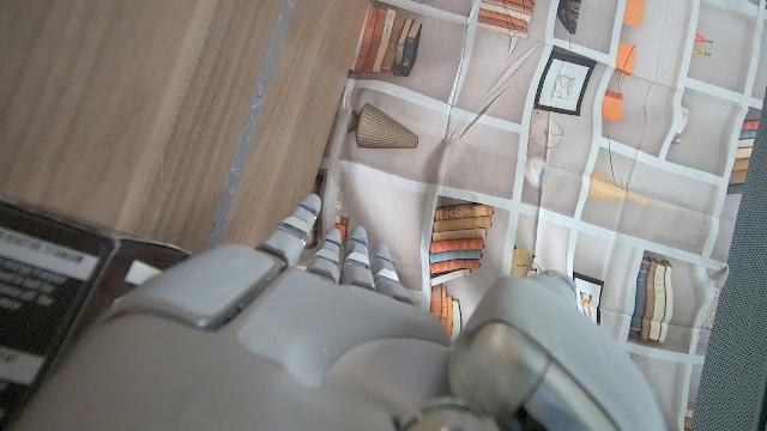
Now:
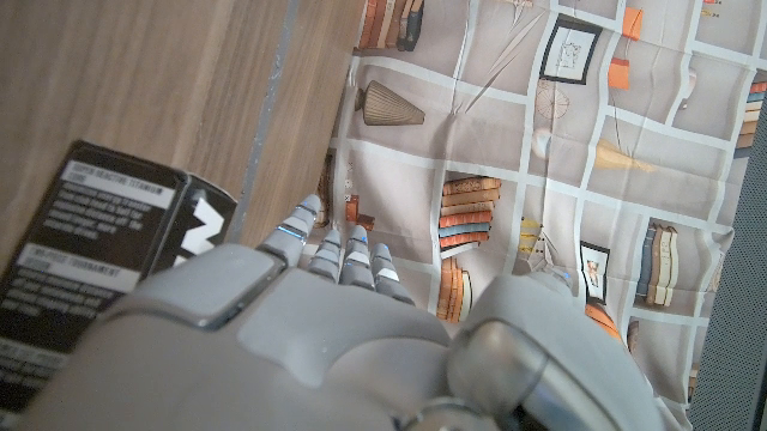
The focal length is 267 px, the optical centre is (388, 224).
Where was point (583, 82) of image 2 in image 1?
[577, 113]
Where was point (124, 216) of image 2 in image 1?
[32, 289]
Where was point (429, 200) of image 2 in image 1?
[421, 225]
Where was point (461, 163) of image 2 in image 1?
[454, 189]
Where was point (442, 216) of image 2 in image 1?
[434, 241]
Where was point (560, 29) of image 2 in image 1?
[555, 61]
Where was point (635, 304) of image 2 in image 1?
[629, 339]
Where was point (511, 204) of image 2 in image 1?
[503, 232]
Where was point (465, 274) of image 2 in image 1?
[455, 303]
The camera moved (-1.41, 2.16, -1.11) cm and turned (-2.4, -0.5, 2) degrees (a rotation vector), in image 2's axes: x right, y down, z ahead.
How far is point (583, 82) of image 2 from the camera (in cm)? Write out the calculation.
Match in image 1: (577, 113)
Lens distortion: small, but non-square pixels can throw off triangulation
Estimated depth ≈ 54.0 cm
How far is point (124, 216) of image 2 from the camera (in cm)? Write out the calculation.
Match in image 1: (32, 289)
Lens distortion: small
With the camera's turn undone = (32, 289) rotated by (2.4, 0.5, -2) degrees = (44, 289)
Shift in x = 44 − 124 = -80 px
Pixels from centre = 44 − 388 = -344 px
Depth = (focal length × move right − pixels from centre × move ahead) / shift = (267 × (-1.41) − (-344) × (-1.11)) / (-80) = (-376.47 − 381.84) / (-80) = -758.31 / (-80) = 9.5 cm
